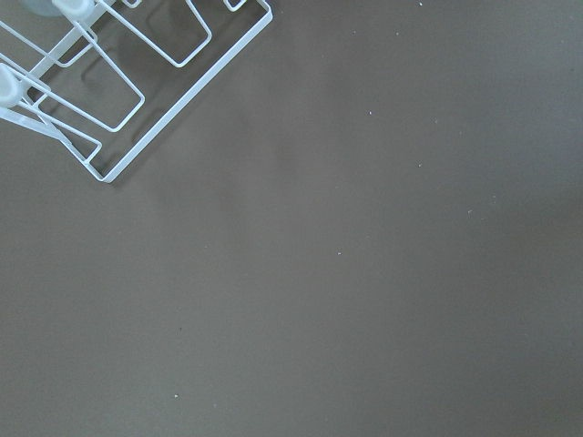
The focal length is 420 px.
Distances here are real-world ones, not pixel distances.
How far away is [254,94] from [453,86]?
18.2cm

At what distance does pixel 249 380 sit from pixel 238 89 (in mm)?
272

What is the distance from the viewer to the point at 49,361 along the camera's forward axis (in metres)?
0.408

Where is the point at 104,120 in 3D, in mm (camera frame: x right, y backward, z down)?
(-183, -413, -98)

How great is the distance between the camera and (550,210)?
14.68 inches

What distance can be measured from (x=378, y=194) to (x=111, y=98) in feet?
0.896

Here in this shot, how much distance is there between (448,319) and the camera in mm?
377

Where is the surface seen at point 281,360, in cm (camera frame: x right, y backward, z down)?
(-1.0, -38.9, 12.9)

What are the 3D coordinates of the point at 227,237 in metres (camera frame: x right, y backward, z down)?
(-0.061, -0.398, 0.015)

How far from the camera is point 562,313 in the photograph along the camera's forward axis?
36.9cm

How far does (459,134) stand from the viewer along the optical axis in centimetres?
38.3

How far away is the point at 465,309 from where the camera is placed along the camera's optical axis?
0.376 meters

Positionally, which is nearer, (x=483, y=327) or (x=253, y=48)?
(x=483, y=327)

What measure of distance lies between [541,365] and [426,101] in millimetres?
255

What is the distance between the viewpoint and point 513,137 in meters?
0.378

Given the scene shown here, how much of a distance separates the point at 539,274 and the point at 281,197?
23.9 centimetres

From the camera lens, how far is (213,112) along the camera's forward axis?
40.4 cm

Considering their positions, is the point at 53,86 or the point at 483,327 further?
the point at 53,86

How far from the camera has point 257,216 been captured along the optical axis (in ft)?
1.299

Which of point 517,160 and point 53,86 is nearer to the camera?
point 517,160

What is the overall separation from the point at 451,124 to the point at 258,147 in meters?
0.177
